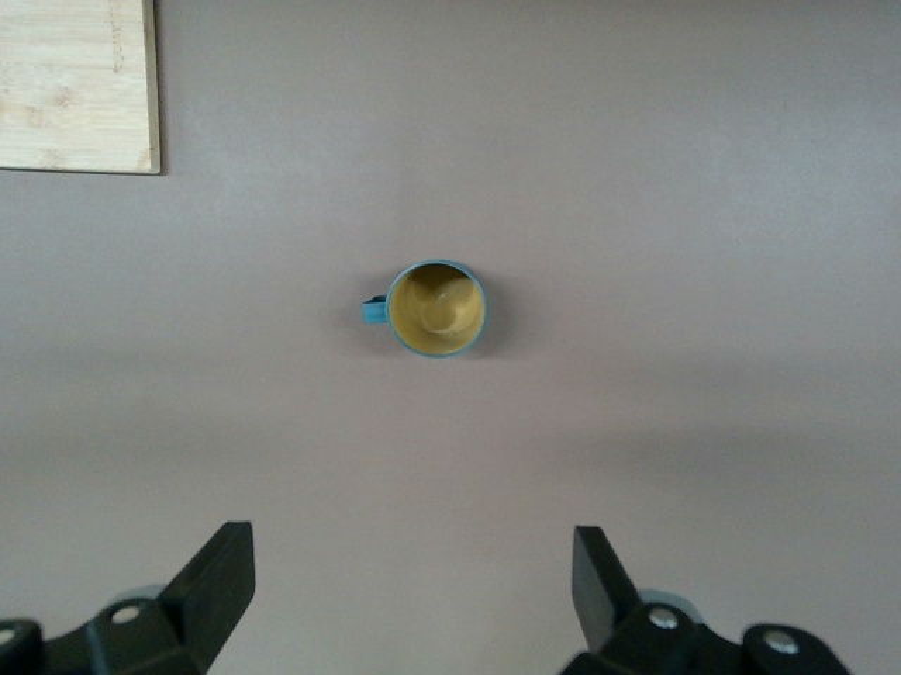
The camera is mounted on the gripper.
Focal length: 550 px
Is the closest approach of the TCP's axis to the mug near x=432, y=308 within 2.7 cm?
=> no
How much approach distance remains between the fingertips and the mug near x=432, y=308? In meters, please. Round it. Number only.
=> 0.38
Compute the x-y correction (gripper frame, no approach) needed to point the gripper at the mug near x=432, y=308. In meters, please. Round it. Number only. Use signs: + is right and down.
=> (-0.01, -0.05)
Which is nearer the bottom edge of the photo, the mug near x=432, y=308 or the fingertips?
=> the fingertips
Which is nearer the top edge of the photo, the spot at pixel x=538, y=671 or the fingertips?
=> the fingertips
